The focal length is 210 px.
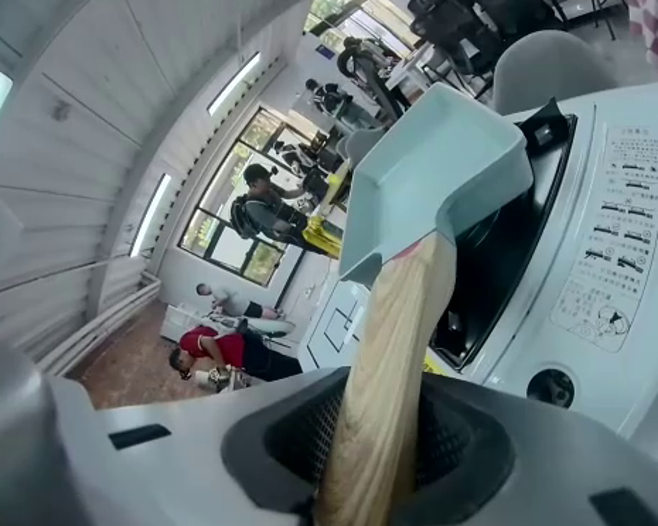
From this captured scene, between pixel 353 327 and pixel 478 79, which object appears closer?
pixel 353 327

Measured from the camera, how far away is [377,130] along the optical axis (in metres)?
1.73

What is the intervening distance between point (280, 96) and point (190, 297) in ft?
15.19

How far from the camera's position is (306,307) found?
3.37m

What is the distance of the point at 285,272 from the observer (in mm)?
4886

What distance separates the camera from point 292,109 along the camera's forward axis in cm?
381.3

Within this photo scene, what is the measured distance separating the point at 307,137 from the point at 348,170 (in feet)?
12.58

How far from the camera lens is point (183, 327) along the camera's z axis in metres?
3.20

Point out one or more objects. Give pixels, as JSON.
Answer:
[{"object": "pan", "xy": [433, 171]}, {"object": "wooden handle", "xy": [391, 357]}, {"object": "stove", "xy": [512, 250]}]

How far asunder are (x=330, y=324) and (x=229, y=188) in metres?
4.82

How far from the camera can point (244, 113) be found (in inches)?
162.02

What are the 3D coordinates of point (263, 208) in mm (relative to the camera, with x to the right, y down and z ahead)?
(-560, -459, 1820)

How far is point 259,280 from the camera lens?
4.93 metres

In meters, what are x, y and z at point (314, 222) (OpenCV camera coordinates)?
(-0.028, -0.077, 0.416)

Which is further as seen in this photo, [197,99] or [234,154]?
[234,154]

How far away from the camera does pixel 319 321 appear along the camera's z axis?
53.6 centimetres

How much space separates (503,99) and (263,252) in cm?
488.8

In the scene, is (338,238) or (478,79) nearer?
(338,238)
